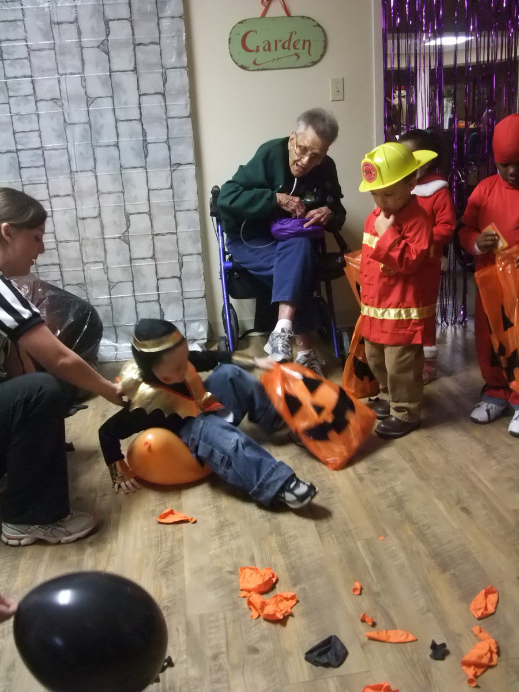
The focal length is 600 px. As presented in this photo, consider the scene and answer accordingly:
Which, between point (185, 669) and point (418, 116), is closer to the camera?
point (185, 669)

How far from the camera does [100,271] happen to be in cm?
325

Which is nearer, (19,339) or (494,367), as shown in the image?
(19,339)

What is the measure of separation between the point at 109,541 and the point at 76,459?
22.6 inches

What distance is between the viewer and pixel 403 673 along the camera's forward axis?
46.5 inches

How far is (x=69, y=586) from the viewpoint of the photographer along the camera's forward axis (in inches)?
38.3

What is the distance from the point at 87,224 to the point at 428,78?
194 centimetres

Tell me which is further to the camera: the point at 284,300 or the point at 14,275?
the point at 284,300

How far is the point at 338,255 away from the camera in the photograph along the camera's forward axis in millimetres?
2777

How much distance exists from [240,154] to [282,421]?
1.60 m

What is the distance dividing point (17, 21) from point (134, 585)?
9.44 ft

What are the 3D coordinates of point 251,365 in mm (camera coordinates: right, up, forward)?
(-30, -70, 2111)

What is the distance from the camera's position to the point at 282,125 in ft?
10.4

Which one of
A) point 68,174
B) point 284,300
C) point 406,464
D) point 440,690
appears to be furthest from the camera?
point 68,174

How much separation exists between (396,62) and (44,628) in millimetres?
3066

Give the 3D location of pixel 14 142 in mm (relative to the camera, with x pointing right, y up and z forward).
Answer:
(-1243, 1032, 3035)

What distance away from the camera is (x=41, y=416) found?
1576 mm

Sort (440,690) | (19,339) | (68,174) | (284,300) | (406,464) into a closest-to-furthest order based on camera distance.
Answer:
1. (440,690)
2. (19,339)
3. (406,464)
4. (284,300)
5. (68,174)

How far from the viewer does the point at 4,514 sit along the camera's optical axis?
5.40 feet

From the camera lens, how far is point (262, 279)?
2826 mm

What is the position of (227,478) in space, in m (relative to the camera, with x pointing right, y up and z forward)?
(-0.10, -0.40, 1.81)

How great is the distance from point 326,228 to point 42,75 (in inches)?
63.2

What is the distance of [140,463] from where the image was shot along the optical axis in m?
1.88
